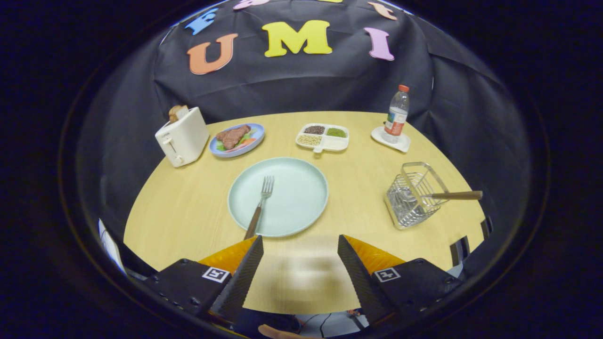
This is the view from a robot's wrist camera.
What is the distance between the camera and the white toaster at <181, 136>?
~323 millimeters
What is the distance between the camera and the pale green plate at <301, 188>?
~319 millimeters
What is the distance between the camera and point <260, 197>?
~301 millimeters
What is the distance between the camera and point <330, 221>?
~259 millimeters
What is the distance between the camera and the fork at <260, 205>?
~268 millimeters
What is the distance between the camera and point <304, 253>?
~212 millimeters
Estimate the camera's range to point <305, 65>.
~602 millimeters
Is the separation between point <399, 219> and the camera under 500 millimeters? Yes or no?
yes
